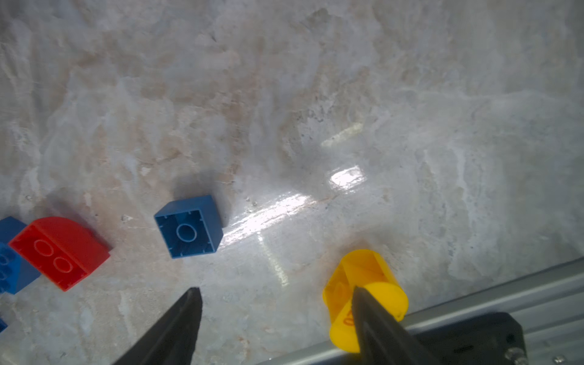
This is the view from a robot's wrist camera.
- With x increasing to the right across the image, is the x-coordinate of the red curved lego seen at (59,247) less than that of the blue lego seen at (187,219)? Answer in JSON.
- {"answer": "yes"}
- After swapping the positions of the red curved lego seen at (59,247) and the blue lego seen at (187,219) in an editor, which side of the blue lego seen at (187,219) is the red curved lego seen at (59,247) on, right or left? Answer in JSON.
- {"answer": "right"}
